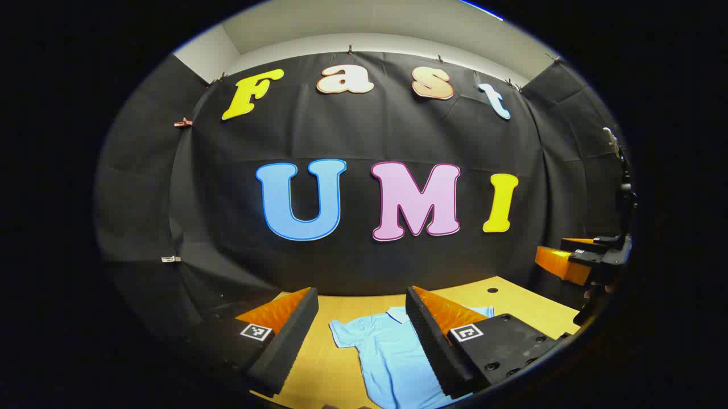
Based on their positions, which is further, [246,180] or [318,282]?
[318,282]

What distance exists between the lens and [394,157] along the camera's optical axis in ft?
2.08

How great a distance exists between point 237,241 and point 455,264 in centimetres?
91.7

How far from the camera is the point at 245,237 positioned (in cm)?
60.3

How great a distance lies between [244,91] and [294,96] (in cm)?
32.3

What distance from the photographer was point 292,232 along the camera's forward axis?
0.61 m

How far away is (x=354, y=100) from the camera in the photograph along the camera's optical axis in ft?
1.99

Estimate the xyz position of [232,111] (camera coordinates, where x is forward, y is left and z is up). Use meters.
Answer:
(0.556, 0.630, 0.518)

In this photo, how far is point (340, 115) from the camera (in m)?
0.61

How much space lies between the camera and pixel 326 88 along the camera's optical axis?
59.8 cm

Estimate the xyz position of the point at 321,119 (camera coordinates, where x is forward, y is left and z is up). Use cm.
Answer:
(60.2, 17.3, 38.4)

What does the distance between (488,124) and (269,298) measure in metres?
1.36

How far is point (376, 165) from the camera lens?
0.62 metres

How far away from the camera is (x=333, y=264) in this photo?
2.162ft

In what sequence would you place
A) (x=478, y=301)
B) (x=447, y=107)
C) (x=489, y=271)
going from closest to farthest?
(x=478, y=301) → (x=447, y=107) → (x=489, y=271)

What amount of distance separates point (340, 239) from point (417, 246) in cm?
28.8

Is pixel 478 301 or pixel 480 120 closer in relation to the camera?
pixel 478 301
